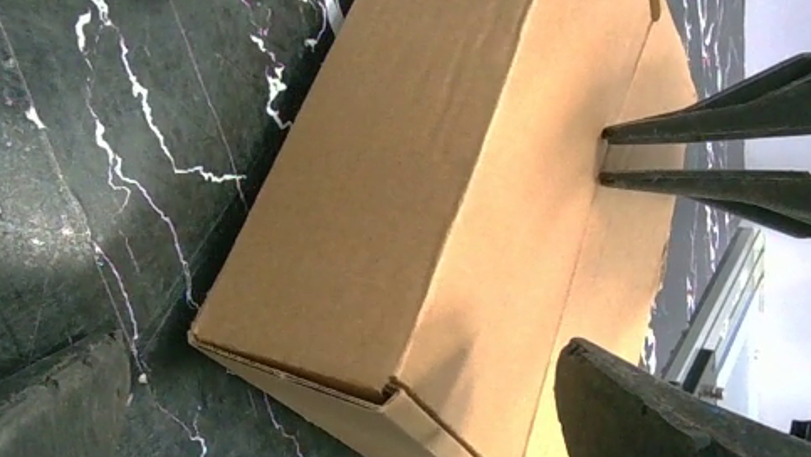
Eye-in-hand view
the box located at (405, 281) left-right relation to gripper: right
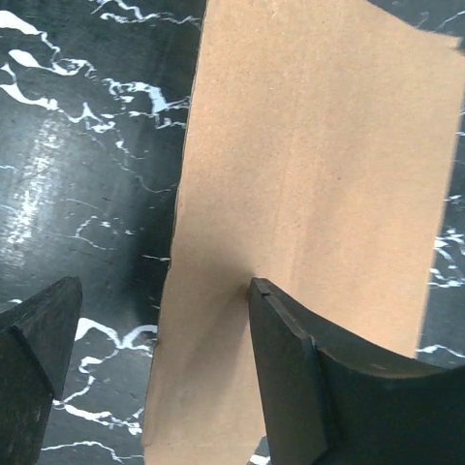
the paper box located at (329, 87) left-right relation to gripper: right
